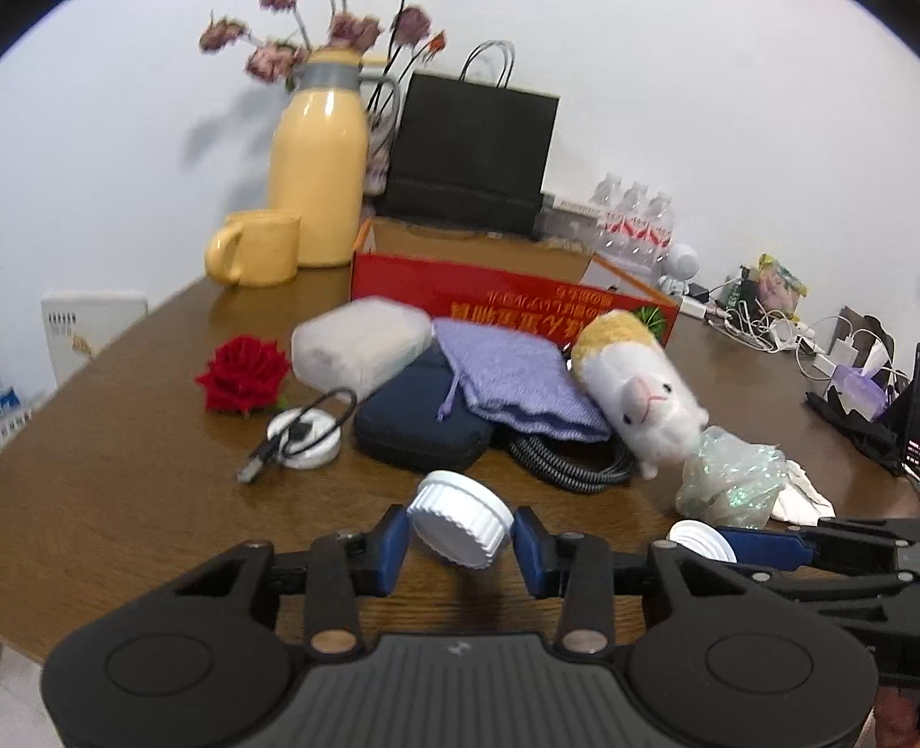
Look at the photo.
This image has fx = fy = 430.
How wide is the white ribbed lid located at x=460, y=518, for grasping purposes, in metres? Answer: 0.035 metres
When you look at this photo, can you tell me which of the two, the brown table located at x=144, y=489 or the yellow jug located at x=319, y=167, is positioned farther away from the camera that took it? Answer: The yellow jug
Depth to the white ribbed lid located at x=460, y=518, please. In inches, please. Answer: 5.3 inches
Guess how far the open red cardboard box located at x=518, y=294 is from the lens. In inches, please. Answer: 14.3 inches
